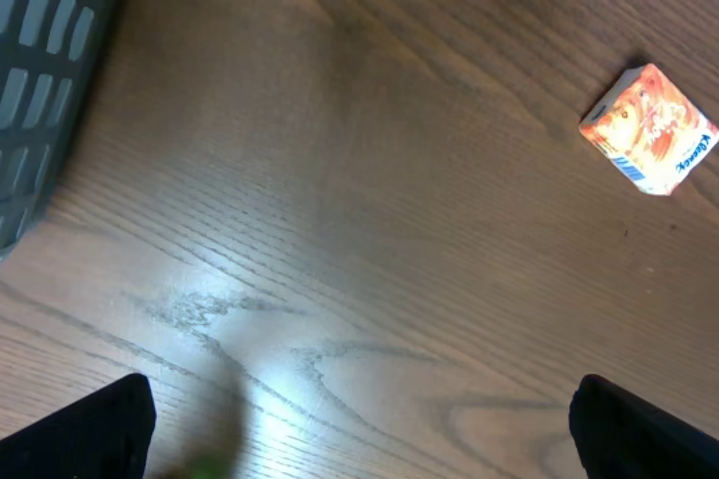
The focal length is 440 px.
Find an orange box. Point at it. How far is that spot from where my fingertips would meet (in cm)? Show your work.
Where the fingertips would meet: pixel (356, 398), depth ≈ 9.5 cm
Orange box: pixel (646, 127), depth ≈ 27.8 cm
Forward = object depth - fingertip depth = 27.8 - 9.5 = 18.3 cm
Right of the fingertips ≈ 18.4 cm
Down from the fingertips ≈ -10.8 cm
Distance = √(forward² + right² + down²) = √(18.3² + 18.4² + (-10.8)²) = 28.1 cm
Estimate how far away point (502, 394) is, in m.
0.34
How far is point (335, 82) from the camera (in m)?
0.28
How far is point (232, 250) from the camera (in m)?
0.29
